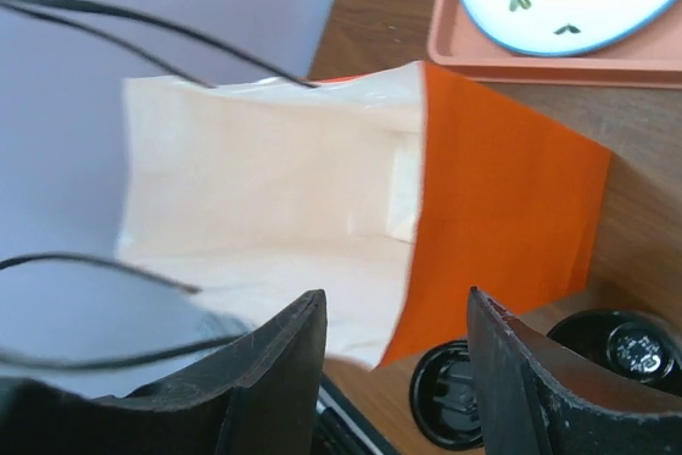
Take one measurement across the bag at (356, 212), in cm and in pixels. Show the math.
Physical span ≈ 32.3 cm
Edges: (127, 200), (596, 225)
Span in pixels = sqrt((596 - 127)^2 + (225 - 200)^2) = 470 px
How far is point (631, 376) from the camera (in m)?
0.35
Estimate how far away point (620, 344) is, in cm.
35.6
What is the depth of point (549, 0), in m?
0.37
